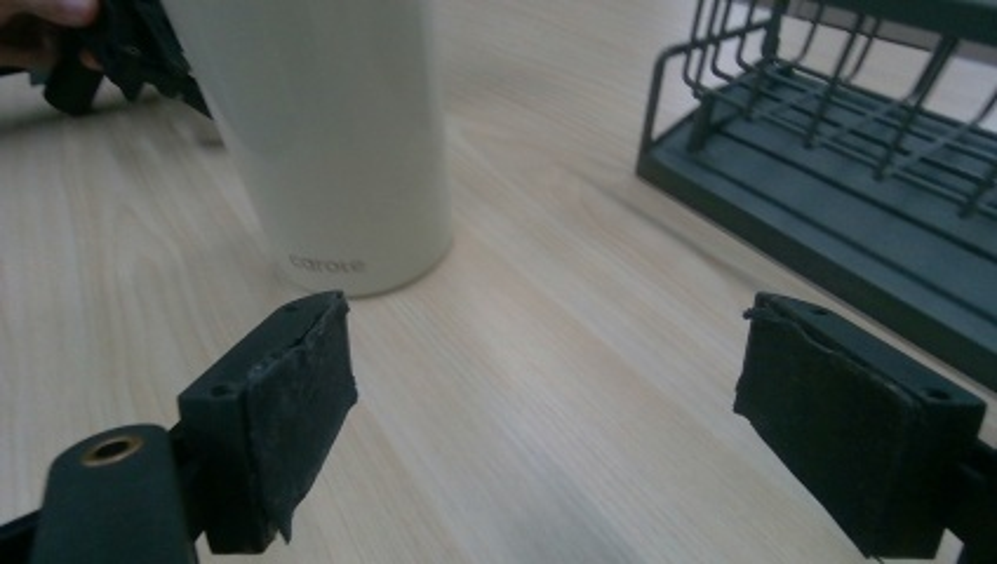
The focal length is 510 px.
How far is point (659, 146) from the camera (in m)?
0.256
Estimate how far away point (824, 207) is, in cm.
21.1
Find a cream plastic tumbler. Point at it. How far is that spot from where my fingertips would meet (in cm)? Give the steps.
Where the fingertips would meet: at (538, 311), depth ≈ 11.2 cm
Cream plastic tumbler: at (316, 76), depth ≈ 14.3 cm
Forward = object depth - fingertip depth = 14.3 - 11.2 = 3.1 cm
Right of the fingertips ≈ -6.0 cm
Down from the fingertips ≈ -6.4 cm
Total distance = √(forward² + right² + down²) = √(3.1² + (-6.0)² + (-6.4)²) = 9.3 cm
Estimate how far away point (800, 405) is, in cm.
8.1
